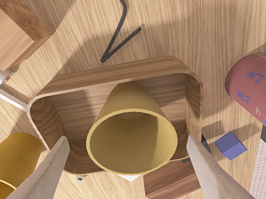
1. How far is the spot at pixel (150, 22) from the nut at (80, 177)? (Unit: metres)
0.283 metres
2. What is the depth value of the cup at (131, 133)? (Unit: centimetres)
21.1 centimetres
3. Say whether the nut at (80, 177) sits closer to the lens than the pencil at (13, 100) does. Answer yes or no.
no
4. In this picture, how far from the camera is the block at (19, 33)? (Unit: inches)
5.3 inches
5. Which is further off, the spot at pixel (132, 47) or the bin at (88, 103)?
the bin at (88, 103)
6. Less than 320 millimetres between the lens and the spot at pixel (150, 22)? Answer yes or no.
yes
